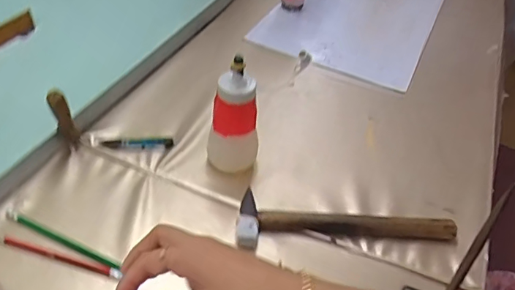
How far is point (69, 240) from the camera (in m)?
0.528
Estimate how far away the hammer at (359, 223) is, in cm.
57.3
